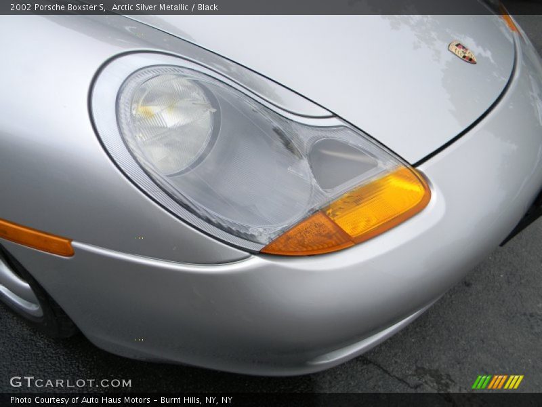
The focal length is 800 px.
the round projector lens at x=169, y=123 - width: 0.16 m
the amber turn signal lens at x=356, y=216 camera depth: 1.32 m
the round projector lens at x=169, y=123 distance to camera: 1.31 m
